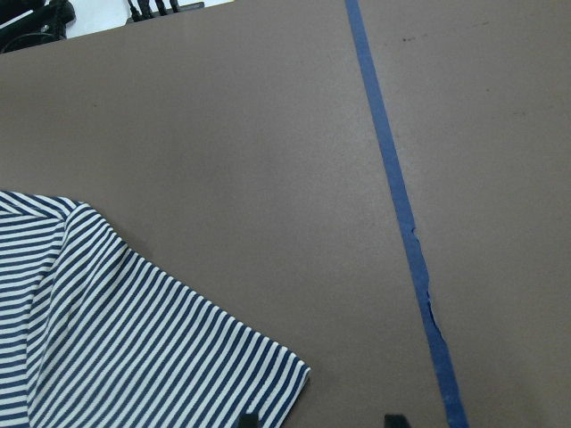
From where this photo was taken, how far away is point (428, 402) (mm)? Roughly is fine. Leave out the unit.
225

Depth estimate for point (141, 65), please. (Unit: mm) Roughly is fine. Leave out the unit.
339

I want to know how far point (172, 292) is from the camera. (Unit: mm) Roughly is fine. Leave out the unit.
266

Let me know the depth of point (476, 83). (Unit: mm) Roughly is fine. Leave out the unit.
291

